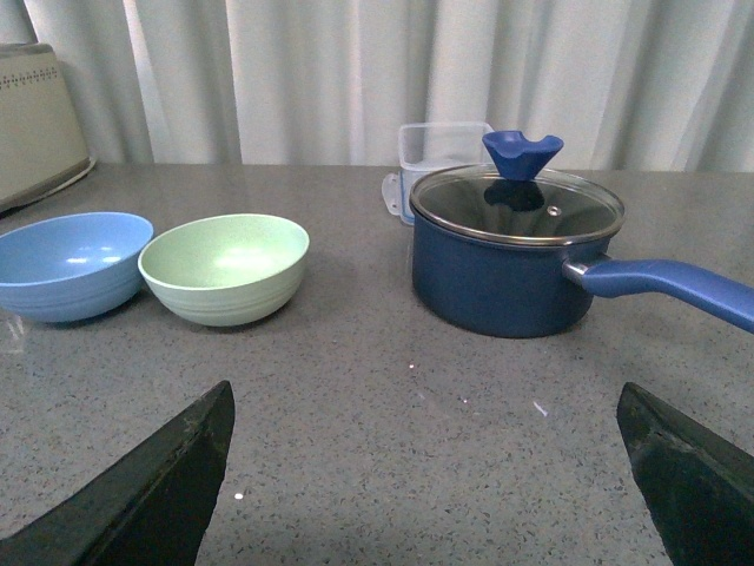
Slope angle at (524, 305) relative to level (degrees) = 85°
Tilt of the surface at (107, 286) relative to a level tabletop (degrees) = 78°
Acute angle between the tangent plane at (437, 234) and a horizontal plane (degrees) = 82°
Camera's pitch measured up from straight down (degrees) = 60°
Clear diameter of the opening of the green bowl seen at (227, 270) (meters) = 0.124m
